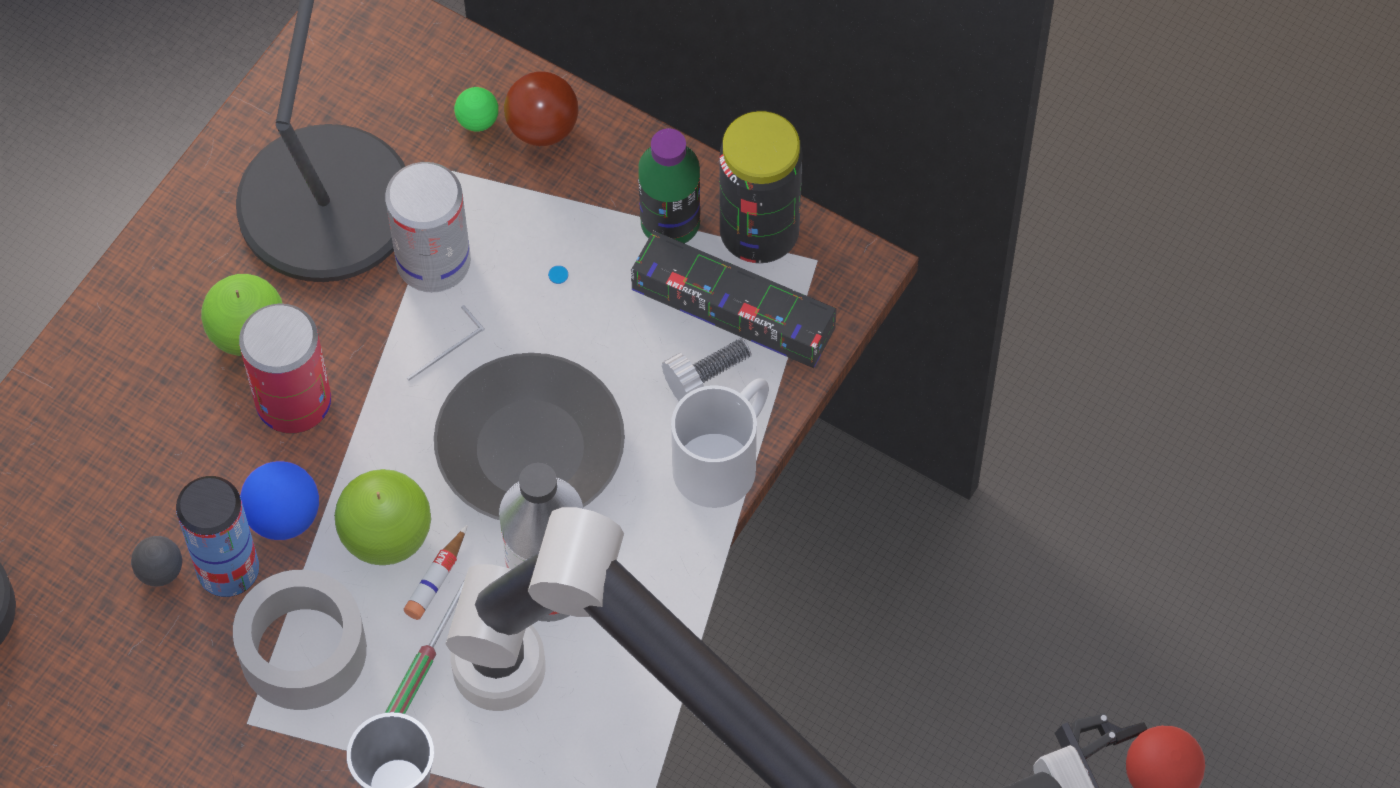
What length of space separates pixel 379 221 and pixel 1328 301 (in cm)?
136.1

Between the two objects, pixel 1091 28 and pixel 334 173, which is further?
pixel 1091 28

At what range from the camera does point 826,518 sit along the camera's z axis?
3.869m

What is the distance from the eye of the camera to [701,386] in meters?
2.976

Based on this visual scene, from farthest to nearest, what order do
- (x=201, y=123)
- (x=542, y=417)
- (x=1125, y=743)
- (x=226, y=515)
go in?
(x=201, y=123), (x=1125, y=743), (x=542, y=417), (x=226, y=515)

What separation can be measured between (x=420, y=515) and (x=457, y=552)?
0.187 ft

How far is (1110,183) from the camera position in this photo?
13.332 feet

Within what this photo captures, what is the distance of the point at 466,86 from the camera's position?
10.372ft

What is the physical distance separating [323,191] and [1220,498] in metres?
1.266

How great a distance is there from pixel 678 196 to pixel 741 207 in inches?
2.29

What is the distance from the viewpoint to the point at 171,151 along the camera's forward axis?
4089mm

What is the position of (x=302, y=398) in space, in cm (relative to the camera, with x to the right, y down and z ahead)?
(-33.7, 0.4, 294.6)

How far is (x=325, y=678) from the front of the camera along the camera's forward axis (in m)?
2.845

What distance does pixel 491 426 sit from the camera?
299.9cm

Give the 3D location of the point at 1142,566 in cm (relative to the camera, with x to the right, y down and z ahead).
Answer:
(49.0, 19.1, 384.1)

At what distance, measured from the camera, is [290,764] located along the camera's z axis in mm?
2864

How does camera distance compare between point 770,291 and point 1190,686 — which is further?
point 1190,686
